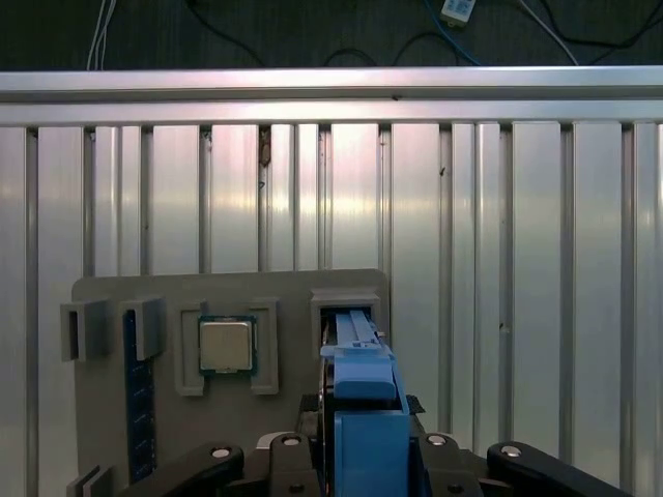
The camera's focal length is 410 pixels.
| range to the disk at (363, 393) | 12.1 centimeters |
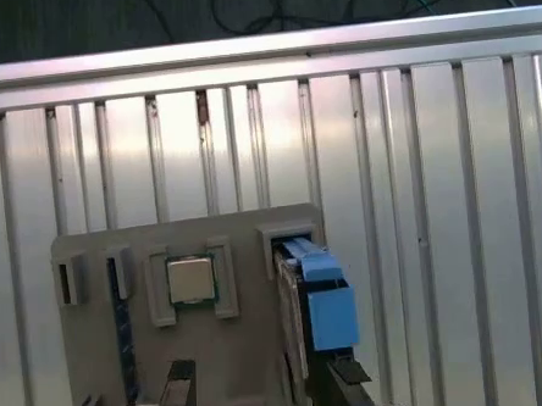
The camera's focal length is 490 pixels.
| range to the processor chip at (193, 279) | 35.2 centimeters |
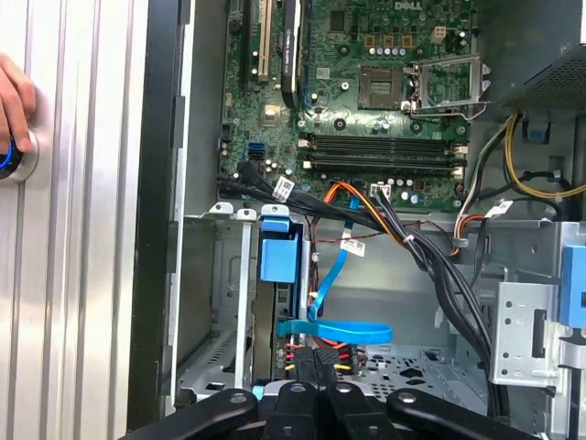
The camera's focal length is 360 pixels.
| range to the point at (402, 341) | 37.6 centimeters |
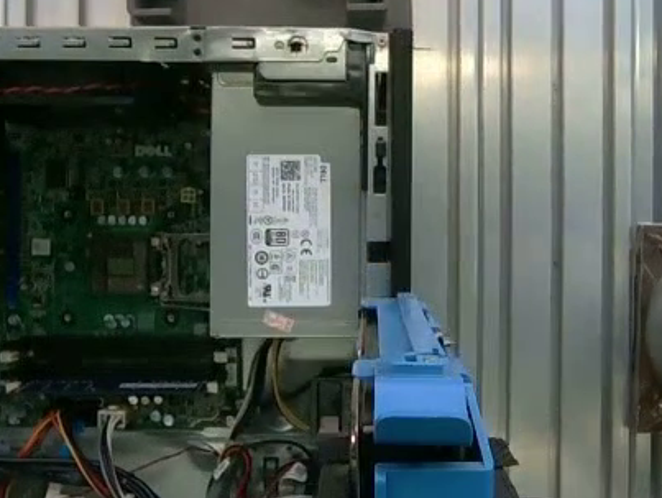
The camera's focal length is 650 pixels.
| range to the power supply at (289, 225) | 33.4 centimeters |
